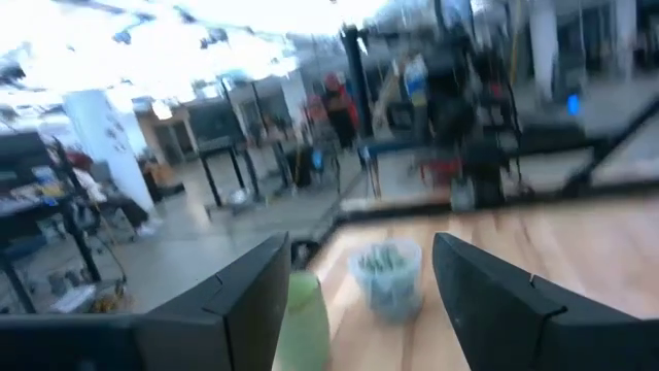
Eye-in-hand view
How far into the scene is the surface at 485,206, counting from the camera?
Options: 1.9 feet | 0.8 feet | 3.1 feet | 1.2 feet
1.9 feet
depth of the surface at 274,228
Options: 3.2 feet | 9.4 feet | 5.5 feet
9.4 feet
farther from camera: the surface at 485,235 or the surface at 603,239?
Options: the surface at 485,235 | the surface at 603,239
the surface at 485,235
